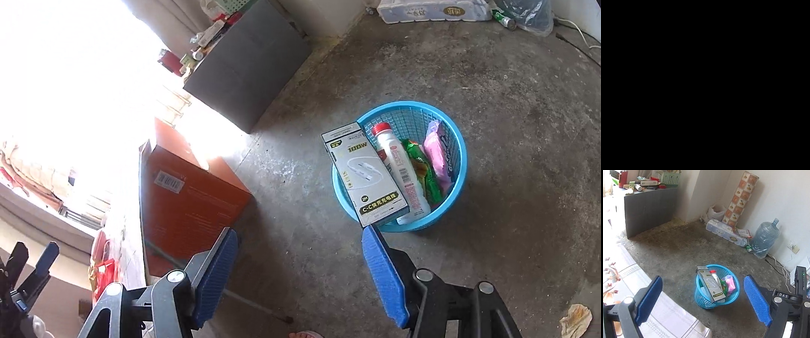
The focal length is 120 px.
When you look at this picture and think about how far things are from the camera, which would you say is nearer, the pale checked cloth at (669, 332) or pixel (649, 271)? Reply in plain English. The pale checked cloth at (669, 332), it seems.
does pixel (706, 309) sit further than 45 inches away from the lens No
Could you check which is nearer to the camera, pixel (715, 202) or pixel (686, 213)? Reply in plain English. Pixel (686, 213), I think.
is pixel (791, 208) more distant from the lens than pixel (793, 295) Yes
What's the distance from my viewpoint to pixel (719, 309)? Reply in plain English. Somewhere near 28.2 inches.
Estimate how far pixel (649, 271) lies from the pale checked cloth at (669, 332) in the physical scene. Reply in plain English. Straight line: 26.2 inches.
